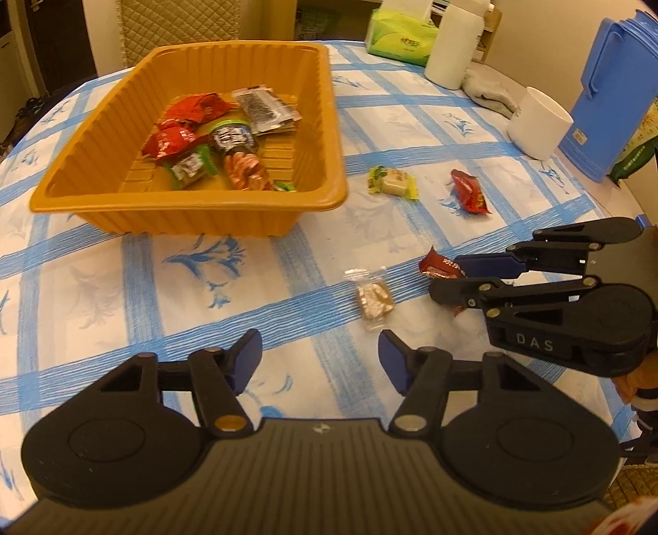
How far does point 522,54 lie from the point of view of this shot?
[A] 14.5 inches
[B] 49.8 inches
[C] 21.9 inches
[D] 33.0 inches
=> D
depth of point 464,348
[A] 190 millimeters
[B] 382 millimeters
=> A
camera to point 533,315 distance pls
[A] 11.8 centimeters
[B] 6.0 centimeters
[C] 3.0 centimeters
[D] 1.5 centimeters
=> A
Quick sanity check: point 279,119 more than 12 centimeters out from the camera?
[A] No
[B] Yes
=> B
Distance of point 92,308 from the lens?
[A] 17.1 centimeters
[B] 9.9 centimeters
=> A
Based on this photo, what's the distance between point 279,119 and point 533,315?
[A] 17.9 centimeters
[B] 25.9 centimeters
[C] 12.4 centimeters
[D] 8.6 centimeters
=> B
